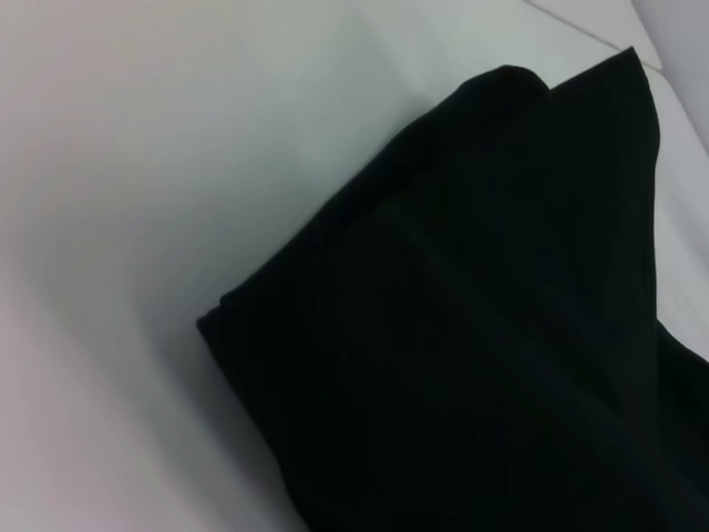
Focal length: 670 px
**please estimate depth for the desk at pixel x=132, y=165
Roughly is fine. Answer in a sentence.**
The desk at pixel x=132, y=165 has a depth from the camera of 20 centimeters.

**Depth of pixel x=707, y=69 from the viewer? Roughly is fine. Tell me briefly.**
From the lens, pixel x=707, y=69 is about 78 centimeters away.

**Tell me the distance between the camera and pixel x=374, y=51. Roughly is fine. Tell me briefly.**
Looking through the camera, pixel x=374, y=51 is about 33 centimeters away.

**At what distance from the camera does pixel x=153, y=405 appear? Roughly is fine. Tell me briefly.**
The range from the camera to pixel x=153, y=405 is 17 centimeters.

**Is the separation between pixel x=216, y=470 and the camera under 43 centimeters?**
Yep

**Checking: how far is pixel x=29, y=69 from my camera right now? Roughly is fine. Tell me briefly.**
Pixel x=29, y=69 lies at roughly 19 centimeters from the camera.

**Measure how far the desk at pixel x=132, y=165 and pixel x=29, y=69 are from each other. Roughly is fine. Tell me briefly.**
The desk at pixel x=132, y=165 and pixel x=29, y=69 are 4 centimeters apart.

**Find the depth of pixel x=252, y=36. Roughly is fine. Answer in a sentence.**
From the viewpoint of this photo, pixel x=252, y=36 is 27 centimeters away.

